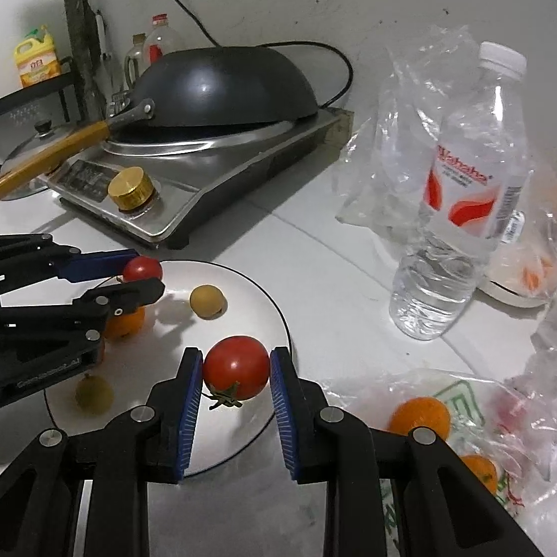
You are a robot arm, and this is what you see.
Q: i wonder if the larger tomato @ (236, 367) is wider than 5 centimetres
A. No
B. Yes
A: A
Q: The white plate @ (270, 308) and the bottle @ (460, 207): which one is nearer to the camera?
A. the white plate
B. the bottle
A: B
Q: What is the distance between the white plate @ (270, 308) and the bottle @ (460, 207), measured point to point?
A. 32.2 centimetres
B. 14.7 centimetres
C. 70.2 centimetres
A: B
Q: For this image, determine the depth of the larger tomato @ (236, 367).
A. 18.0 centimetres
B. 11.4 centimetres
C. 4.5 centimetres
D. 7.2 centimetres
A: B
